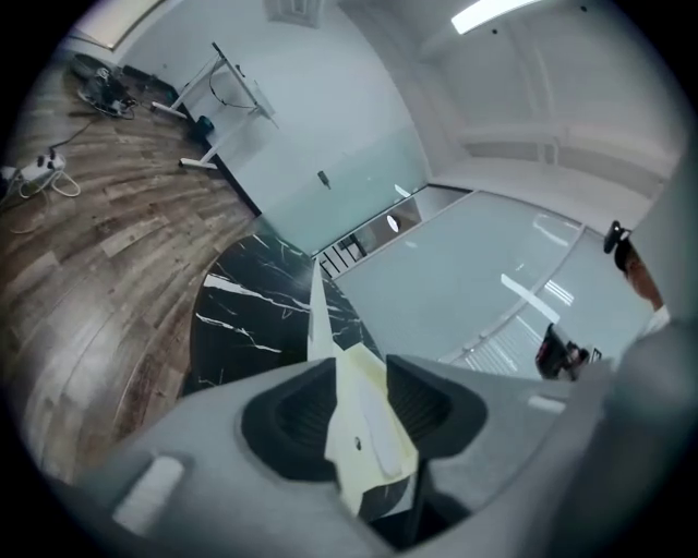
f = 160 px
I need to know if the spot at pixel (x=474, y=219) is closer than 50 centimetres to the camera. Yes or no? No
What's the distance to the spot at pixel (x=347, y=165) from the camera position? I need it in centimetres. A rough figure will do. Roughly 179 centimetres from the viewpoint.
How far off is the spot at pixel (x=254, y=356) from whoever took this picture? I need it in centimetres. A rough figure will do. I'd estimate 19 centimetres.
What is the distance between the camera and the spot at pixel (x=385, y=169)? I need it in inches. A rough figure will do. 76 inches or so.
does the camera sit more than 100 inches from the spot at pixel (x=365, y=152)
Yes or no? No
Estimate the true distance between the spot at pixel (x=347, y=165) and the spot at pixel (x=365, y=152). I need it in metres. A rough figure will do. Just about 0.29 metres.
